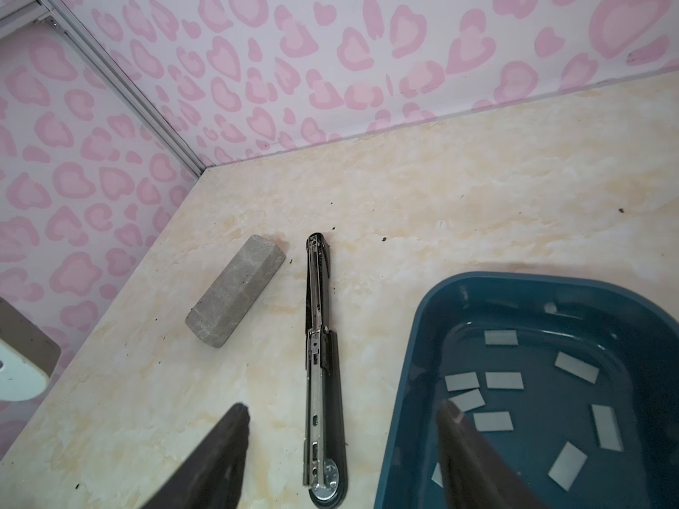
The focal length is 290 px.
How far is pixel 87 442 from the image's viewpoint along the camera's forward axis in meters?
0.409

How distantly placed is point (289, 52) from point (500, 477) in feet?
1.979

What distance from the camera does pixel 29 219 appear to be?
21.80 inches

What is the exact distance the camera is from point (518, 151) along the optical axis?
1.239 ft

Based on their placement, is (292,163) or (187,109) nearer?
(292,163)

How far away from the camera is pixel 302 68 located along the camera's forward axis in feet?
1.716

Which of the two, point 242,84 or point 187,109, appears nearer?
point 242,84

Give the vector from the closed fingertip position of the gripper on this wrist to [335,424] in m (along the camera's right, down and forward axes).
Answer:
(-0.003, 0.101, 0.177)

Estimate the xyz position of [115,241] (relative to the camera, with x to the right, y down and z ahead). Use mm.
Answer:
(-532, -28, 678)

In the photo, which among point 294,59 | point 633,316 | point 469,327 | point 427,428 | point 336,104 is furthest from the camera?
point 336,104

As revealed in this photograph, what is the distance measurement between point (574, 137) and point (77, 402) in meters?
0.815

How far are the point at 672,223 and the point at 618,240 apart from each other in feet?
0.142

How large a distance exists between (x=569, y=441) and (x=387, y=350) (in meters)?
0.155

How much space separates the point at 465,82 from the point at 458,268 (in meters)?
0.316

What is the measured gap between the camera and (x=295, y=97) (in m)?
0.574

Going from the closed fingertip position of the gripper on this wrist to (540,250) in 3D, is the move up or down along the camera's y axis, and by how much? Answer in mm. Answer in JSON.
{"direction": "up", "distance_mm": 54}

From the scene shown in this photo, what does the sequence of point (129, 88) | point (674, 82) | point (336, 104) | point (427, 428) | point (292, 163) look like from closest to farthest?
1. point (427, 428)
2. point (674, 82)
3. point (336, 104)
4. point (292, 163)
5. point (129, 88)

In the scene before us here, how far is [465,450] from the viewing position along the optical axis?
70 millimetres

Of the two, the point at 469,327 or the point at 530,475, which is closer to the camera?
the point at 530,475

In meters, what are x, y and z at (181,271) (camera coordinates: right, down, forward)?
(-0.305, 0.031, 0.552)

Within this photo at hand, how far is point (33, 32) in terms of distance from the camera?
55.2 cm

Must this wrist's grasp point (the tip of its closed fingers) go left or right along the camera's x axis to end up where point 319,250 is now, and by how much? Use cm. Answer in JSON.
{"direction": "left", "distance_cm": 2.7}

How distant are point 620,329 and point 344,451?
0.241 m

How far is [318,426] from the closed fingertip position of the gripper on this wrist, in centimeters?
19.5

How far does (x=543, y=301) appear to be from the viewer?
0.229 meters

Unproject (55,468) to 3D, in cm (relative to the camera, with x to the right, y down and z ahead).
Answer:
(-40.6, 28.6, 40.6)

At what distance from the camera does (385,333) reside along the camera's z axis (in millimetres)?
316
